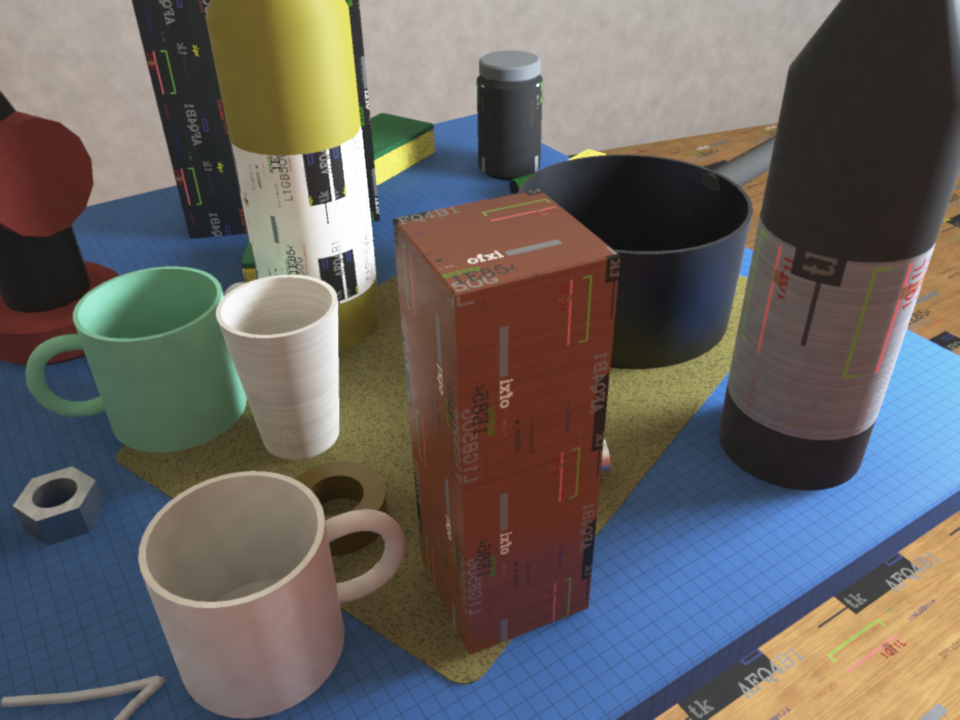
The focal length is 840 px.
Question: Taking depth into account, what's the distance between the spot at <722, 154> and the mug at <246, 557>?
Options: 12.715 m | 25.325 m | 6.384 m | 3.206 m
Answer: 3.206 m

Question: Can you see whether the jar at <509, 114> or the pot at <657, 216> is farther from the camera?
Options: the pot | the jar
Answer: the jar

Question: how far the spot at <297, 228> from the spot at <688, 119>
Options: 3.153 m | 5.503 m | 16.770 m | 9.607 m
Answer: 3.153 m

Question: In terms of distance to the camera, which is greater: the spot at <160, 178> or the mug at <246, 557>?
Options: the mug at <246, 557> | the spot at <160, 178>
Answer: the spot at <160, 178>

